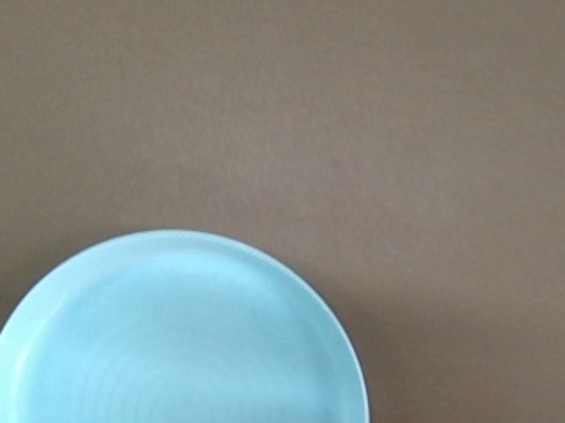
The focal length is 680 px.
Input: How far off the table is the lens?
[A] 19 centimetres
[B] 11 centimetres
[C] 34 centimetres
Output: [C]
